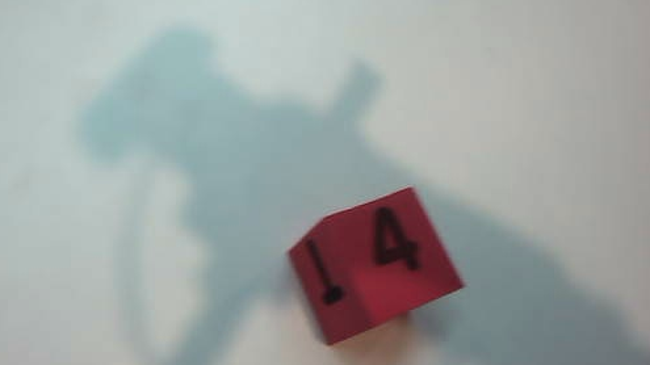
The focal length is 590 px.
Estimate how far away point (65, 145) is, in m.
0.297
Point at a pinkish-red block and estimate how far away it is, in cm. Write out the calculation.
Location: (372, 261)
Opposite edges: (305, 291), (436, 233)
Span in the image = √((436 - 305)² + (291 - 233)²) = 143 px
Physical span ≈ 6.8 cm
Depth = focal length × physical span / span in the image = 590 × 6.8 / 143 = 28.1 cm
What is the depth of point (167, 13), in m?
0.349
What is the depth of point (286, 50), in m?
0.362
